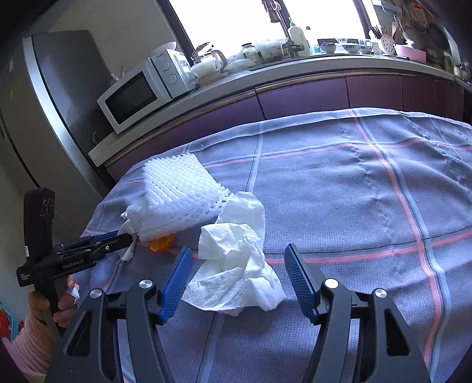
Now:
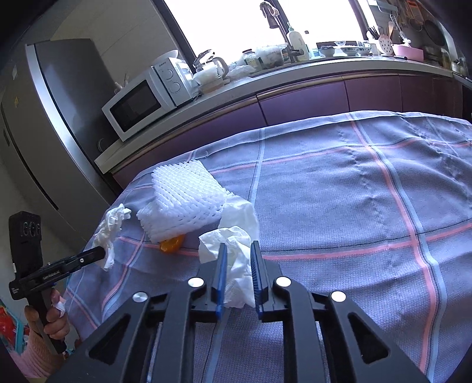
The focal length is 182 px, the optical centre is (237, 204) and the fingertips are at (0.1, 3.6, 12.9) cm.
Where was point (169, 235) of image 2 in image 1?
[159, 234]
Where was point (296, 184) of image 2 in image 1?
[296, 181]
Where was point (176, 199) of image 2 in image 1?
[166, 196]
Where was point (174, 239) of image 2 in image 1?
[164, 238]
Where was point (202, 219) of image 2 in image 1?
[195, 217]
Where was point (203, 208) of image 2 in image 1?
[197, 205]
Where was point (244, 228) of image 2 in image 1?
[252, 226]
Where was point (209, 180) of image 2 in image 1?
[203, 175]
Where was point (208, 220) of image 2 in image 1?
[201, 218]
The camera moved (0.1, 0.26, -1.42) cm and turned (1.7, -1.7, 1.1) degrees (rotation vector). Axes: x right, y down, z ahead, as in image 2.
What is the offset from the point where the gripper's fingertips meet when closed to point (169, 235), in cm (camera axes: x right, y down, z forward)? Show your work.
Same point in image 1: (159, 234)
Lens distortion: small
Without the rotation = (159, 234) rotated by (-1.7, 1.7, -1.1) degrees = (166, 241)
Shift in y = 241 − 235 = 6 px, too small to triangulate
Depth by eye ≈ 17.7 cm
Right of the camera ≈ -7.0 cm
Down from the camera ≈ 3.2 cm
Offset = (right, down, depth) − fingertips = (-7.0, 3.2, 17.7) − (0.1, 3.6, 12.9) = (-7.1, -0.4, 4.8) cm
Between the fingers? no
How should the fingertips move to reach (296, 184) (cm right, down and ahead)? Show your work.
Same point in image 1: (296, 181)
Lens distortion: small
Without the rotation = (296, 181) rotated by (-1.7, 1.7, -1.1) degrees = (301, 185)
Shift in x = 301 − 296 = 5 px, too small to triangulate
Depth by eye ≈ 20.0 cm
Right of the camera ≈ 6.7 cm
Down from the camera ≈ -2.3 cm
Offset = (right, down, depth) − fingertips = (6.7, -2.3, 20.0) − (0.1, 3.6, 12.9) = (6.6, -5.9, 7.1) cm
Between the fingers? no
